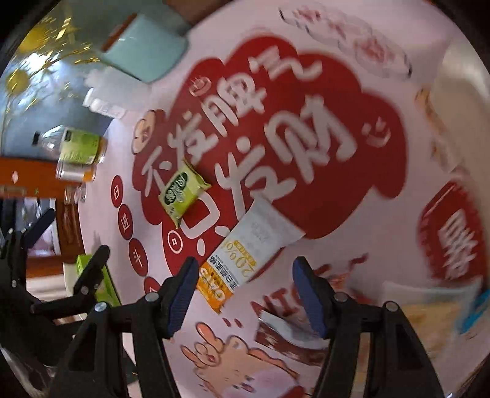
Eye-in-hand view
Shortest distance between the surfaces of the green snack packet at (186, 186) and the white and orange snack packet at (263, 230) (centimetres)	4.6 cm
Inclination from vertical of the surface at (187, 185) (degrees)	84 degrees
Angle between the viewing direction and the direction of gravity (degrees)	25 degrees
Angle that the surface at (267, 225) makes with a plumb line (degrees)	59 degrees
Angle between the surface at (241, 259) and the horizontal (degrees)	4 degrees
